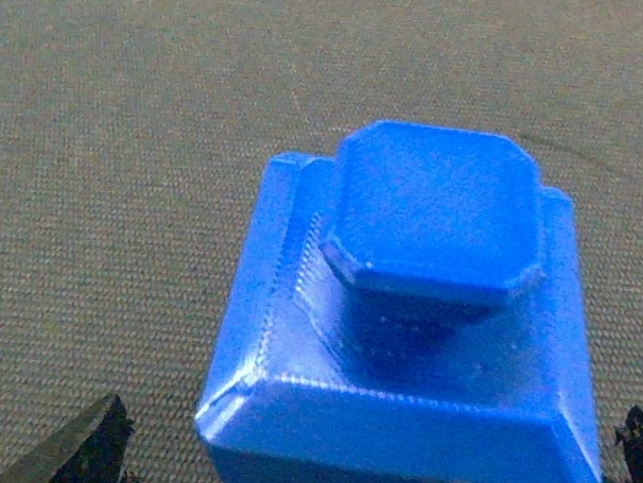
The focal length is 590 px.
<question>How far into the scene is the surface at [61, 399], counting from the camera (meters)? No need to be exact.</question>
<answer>The surface at [61, 399] lies at roughly 0.13 meters from the camera.</answer>
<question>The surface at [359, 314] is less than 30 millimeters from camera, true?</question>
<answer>no</answer>
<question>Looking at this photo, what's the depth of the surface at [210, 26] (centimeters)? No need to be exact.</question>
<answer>In camera coordinates, the surface at [210, 26] has a depth of 23 centimeters.</answer>
